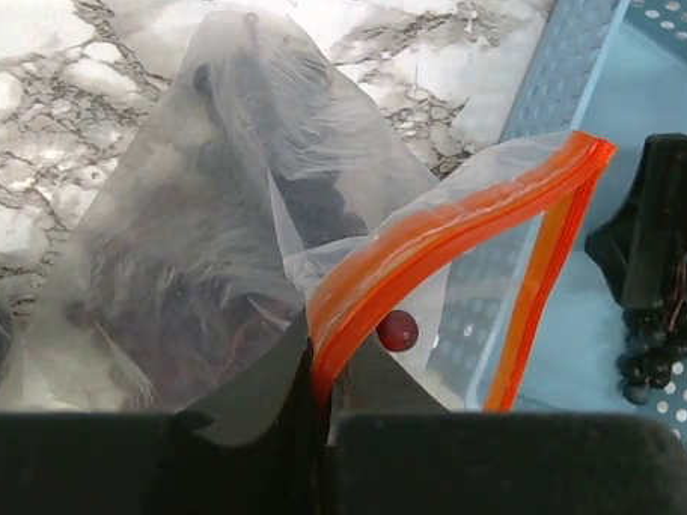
closer to camera: the spot at pixel x=241, y=36 or the spot at pixel x=237, y=455?
spot at pixel x=237, y=455

The spot at pixel x=528, y=387 closer than 830 mm to the lens? Reply YES or NO.
YES.

How much distance separates the camera from the spot at pixel x=647, y=353 in millimetres? Digits only.
398

Estimate the distance from the camera to the spot at pixel x=628, y=341. Use millimetres. Digits only.
420

Please give distance of the spot at pixel x=528, y=387 from the spot at pixel x=647, y=353. Use millimetres. Digits only.
84

The spot at pixel x=421, y=60 — depth in millimetres? Digits only.
356

Report the depth value at the spot at pixel x=439, y=51. Use millimetres. Digits only.
359

